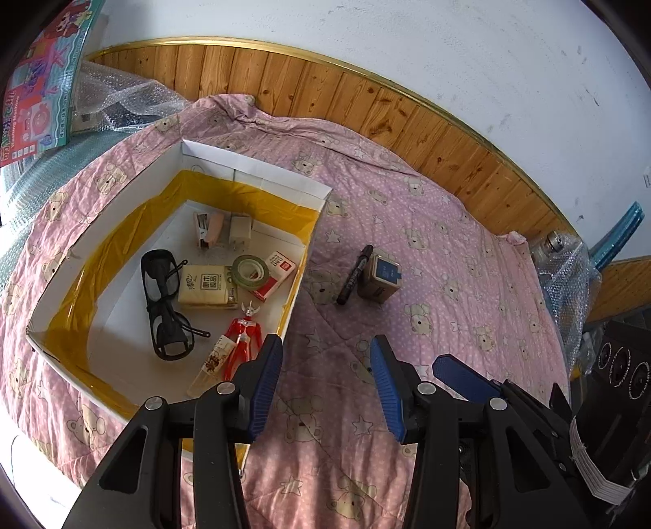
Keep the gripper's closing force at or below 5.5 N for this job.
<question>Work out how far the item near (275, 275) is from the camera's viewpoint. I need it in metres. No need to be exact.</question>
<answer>roughly 0.32 metres</answer>
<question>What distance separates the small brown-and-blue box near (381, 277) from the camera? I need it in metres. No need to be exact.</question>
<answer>roughly 0.34 metres</answer>
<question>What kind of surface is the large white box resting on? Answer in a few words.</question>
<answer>A pink patterned cloth</answer>
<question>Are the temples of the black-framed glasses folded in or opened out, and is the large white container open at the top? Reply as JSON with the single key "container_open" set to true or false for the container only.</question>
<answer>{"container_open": true}</answer>
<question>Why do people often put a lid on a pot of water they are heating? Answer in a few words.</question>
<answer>So it boils faster</answer>
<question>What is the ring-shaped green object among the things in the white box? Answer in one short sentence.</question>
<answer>It looks like a roll of green tape.</answer>
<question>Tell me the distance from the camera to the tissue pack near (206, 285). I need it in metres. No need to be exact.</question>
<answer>roughly 0.27 metres</answer>
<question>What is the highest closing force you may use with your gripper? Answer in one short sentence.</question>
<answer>The highest closing force I may use is 5.5 N.</answer>
